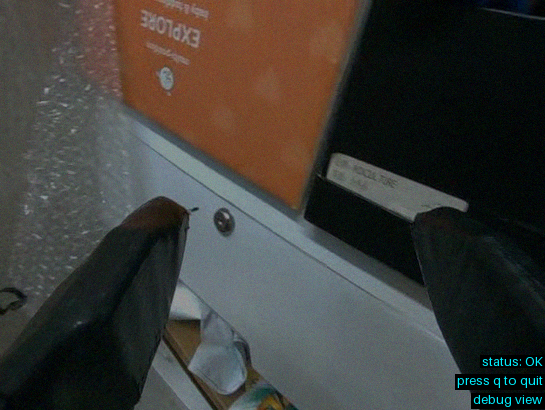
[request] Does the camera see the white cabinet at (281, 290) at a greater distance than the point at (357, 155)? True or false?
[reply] true
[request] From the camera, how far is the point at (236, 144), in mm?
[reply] 218
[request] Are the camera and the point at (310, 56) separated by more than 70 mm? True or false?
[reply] true
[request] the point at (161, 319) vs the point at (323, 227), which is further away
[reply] point at (323, 227)
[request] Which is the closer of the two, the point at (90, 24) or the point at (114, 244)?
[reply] point at (114, 244)
